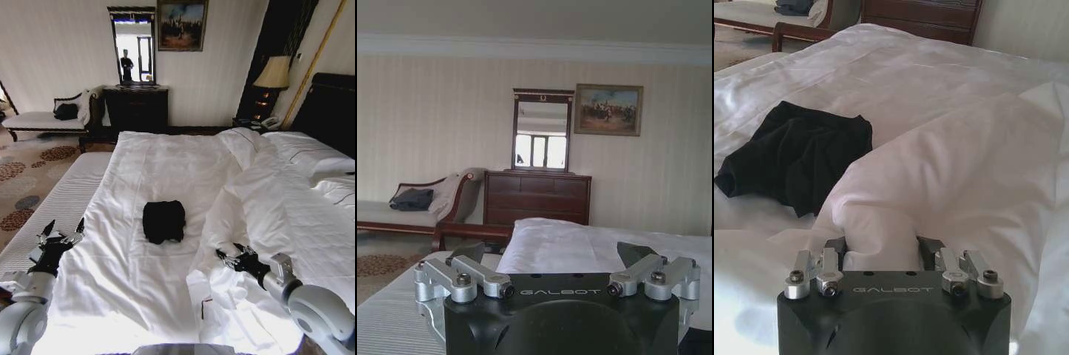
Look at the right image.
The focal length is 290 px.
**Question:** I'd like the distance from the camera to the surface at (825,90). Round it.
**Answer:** Looks like 0.80 m.

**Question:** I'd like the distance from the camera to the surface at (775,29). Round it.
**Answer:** Looks like 1.72 m.

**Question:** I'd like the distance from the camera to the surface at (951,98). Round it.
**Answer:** Looks like 0.85 m.

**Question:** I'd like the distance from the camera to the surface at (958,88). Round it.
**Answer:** Looks like 0.92 m.

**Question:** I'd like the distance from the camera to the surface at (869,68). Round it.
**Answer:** Looks like 1.00 m.

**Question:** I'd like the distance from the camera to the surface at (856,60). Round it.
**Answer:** Looks like 1.04 m.

